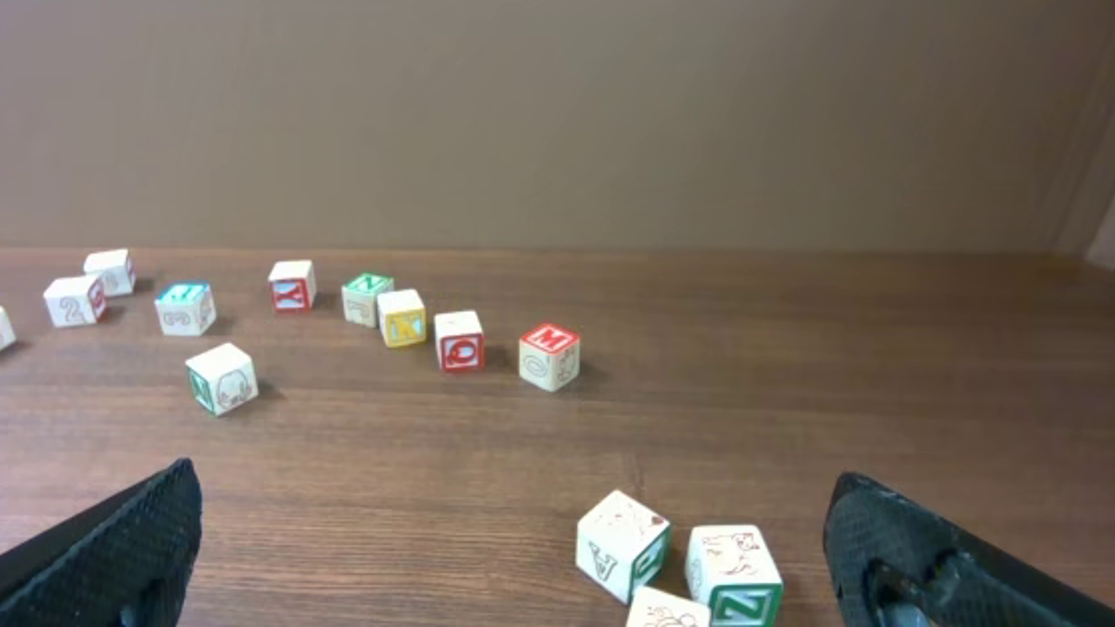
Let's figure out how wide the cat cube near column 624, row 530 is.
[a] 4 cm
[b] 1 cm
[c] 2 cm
a
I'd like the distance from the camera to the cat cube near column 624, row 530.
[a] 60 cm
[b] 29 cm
b
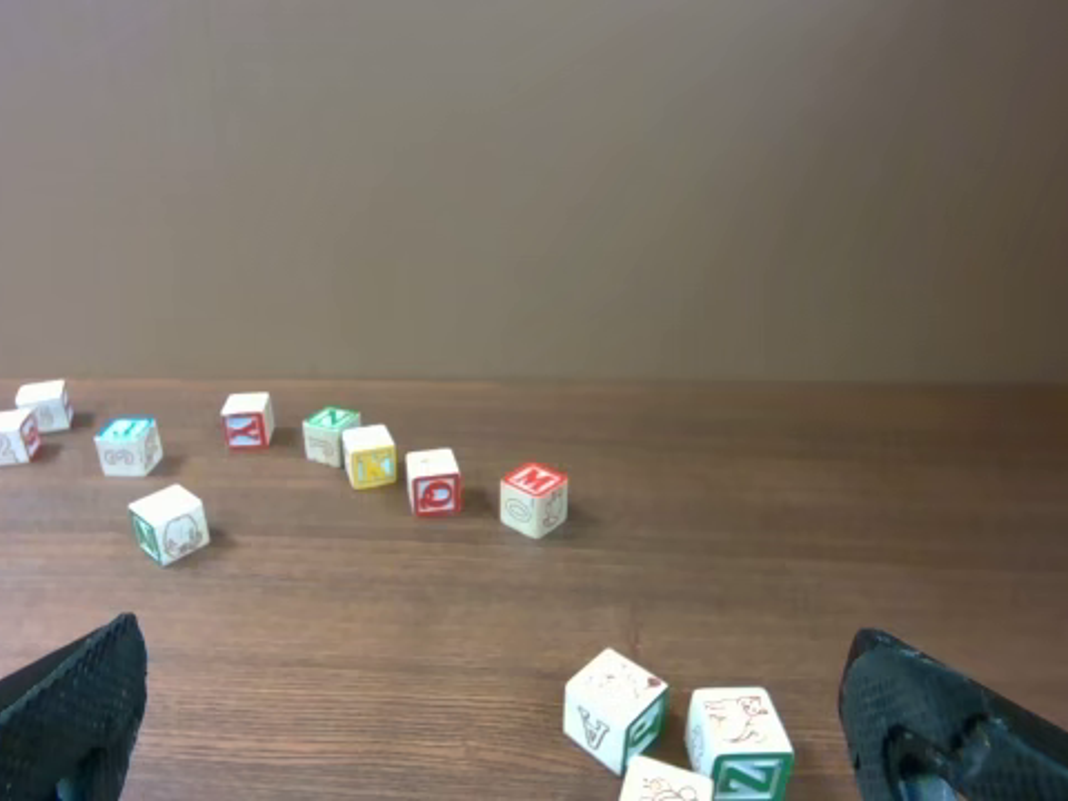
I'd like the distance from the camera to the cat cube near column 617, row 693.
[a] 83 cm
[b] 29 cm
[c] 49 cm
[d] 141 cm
b
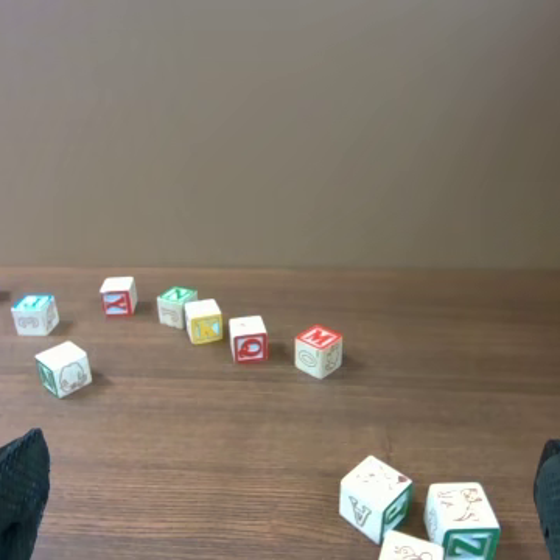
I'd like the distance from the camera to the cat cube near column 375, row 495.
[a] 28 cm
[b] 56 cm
a
